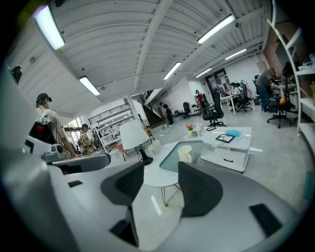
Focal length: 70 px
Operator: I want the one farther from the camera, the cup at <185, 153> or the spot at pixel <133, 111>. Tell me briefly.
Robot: It's the spot at pixel <133, 111>.
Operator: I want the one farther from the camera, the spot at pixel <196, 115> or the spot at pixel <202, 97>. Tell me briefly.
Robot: It's the spot at pixel <196, 115>.
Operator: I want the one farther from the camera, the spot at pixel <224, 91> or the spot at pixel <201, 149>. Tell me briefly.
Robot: It's the spot at pixel <224, 91>.
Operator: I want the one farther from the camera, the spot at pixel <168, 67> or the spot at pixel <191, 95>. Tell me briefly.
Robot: It's the spot at pixel <191, 95>.
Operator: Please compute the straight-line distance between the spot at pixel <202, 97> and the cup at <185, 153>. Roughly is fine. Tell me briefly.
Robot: It comes to 4.3 m.
